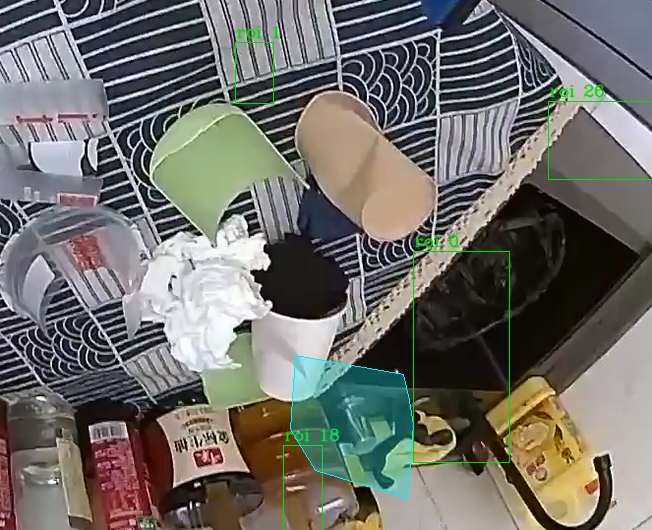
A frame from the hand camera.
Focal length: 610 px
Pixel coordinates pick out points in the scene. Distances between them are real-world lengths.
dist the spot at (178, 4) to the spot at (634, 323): 870 millimeters
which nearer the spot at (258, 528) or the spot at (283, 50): The spot at (283, 50)
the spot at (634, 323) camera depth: 893 millimeters
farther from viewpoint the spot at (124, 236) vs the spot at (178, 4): The spot at (124, 236)
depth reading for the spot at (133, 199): 383 millimeters
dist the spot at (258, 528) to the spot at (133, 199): 359 millimeters
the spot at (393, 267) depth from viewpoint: 555 millimeters
